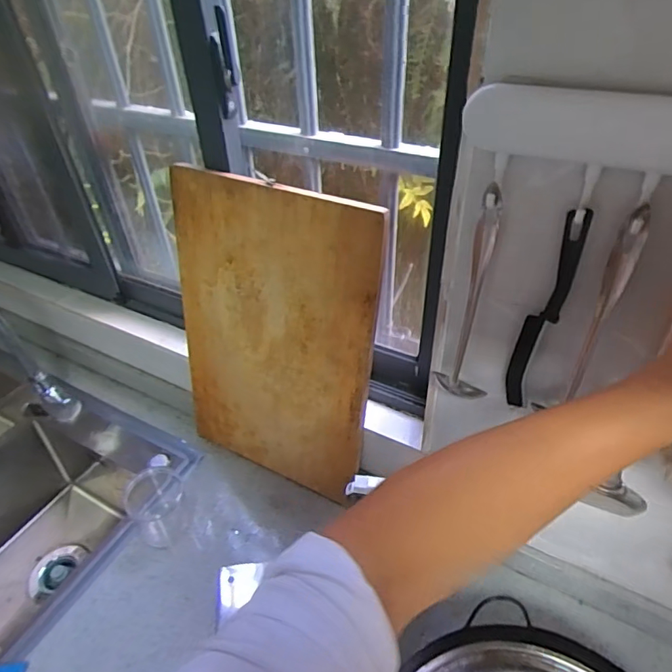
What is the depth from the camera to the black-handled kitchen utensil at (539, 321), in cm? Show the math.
Edges: (585, 208), (508, 405)
Actual span across the line of sight ≈ 19.5 cm
Span in pixels = √((585 − 508)² + (405 − 208)²) = 212 px
Focal length ≈ 490 px
Depth = focal length × actual span / span in pixels = 490 × 19.5 / 212 = 45.1 cm
